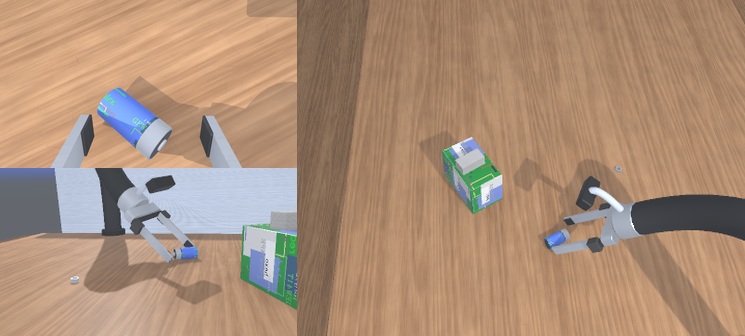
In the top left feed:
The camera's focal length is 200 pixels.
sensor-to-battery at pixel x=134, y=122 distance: 12.9 centimeters
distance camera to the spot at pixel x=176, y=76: 16.9 centimeters
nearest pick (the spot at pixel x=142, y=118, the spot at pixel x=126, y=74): the spot at pixel x=142, y=118
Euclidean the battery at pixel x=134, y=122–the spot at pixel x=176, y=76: 6.0 centimeters
